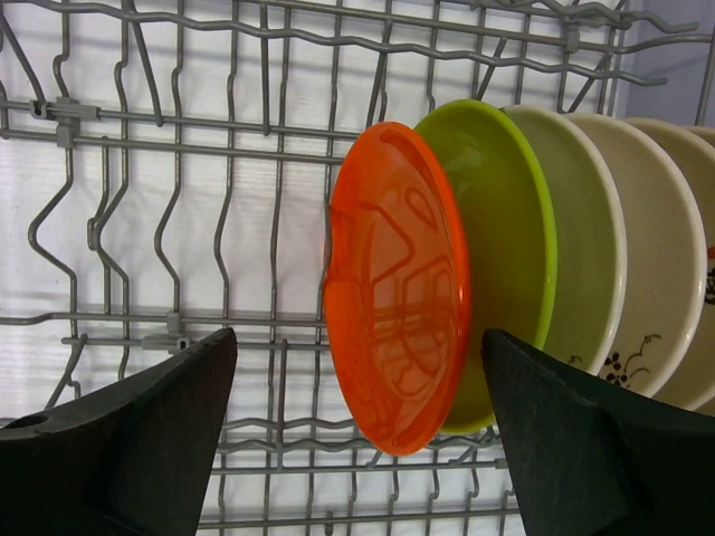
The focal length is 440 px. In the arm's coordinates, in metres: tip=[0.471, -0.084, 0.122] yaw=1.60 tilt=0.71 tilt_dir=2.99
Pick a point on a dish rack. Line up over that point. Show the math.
Dish rack: at (180, 133)
Going straight down, the gripper lands at: (330, 284)
Error right in the picture ≈ -0.082 m
Error up in the picture ≈ 0.088 m
Picture right, in the arm's axes = (cos(yaw), sin(yaw)) = (cos(1.60), sin(1.60)) = (-0.029, 1.000)
Picture up, in the arm's axes = (-sin(yaw), cos(yaw)) = (-1.000, -0.029)
Move = error right × picture right + error up × picture up = -0.082 × (-0.029, 1.000) + 0.088 × (-1.000, -0.029) = (-0.086, -0.085) m
New position = tip + move = (0.471, -0.084) + (-0.086, -0.085) = (0.385, -0.169) m
Distance to move = √((-0.086)² + (-0.085)²) = 0.121 m
Lined up already (within 0.02 m)? 0.121 ≥ 0.02, so no
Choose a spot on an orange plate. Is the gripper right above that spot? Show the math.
Orange plate: at (398, 304)
Going straight down, the gripper lands at: (330, 284)
Error right in the picture ≈ 0.024 m
Error up in the picture ≈ 0.003 m
Picture right, in the arm's axes = (cos(yaw), sin(yaw)) = (cos(1.60), sin(1.60)) = (-0.029, 1.000)
Picture up, in the arm's axes = (-sin(yaw), cos(yaw)) = (-1.000, -0.029)
Move = error right × picture right + error up × picture up = 0.024 × (-0.029, 1.000) + 0.003 × (-1.000, -0.029) = (-0.004, 0.024) m
New position = tip + move = (0.471, -0.084) + (-0.004, 0.024) = (0.467, -0.060) m
Distance to move = √((-0.004)² + 0.024²) = 0.024 m
Lined up (within 0.02 m)? 0.024 ≥ 0.02, so no
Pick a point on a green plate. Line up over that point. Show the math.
Green plate: at (487, 159)
Going straight down, the gripper lands at: (330, 284)
Error right in the picture ≈ 0.056 m
Error up in the picture ≈ 0.063 m
Picture right, in the arm's axes = (cos(yaw), sin(yaw)) = (cos(1.60), sin(1.60)) = (-0.029, 1.000)
Picture up, in the arm's axes = (-sin(yaw), cos(yaw)) = (-1.000, -0.029)
Move = error right × picture right + error up × picture up = 0.056 × (-0.029, 1.000) + 0.063 × (-1.000, -0.029) = (-0.065, 0.054) m
New position = tip + move = (0.471, -0.084) + (-0.065, 0.054) = (0.406, -0.030) m
Distance to move = √((-0.065)² + 0.054²) = 0.085 m
Lined up already (within 0.02 m)? 0.085 ≥ 0.02, so no
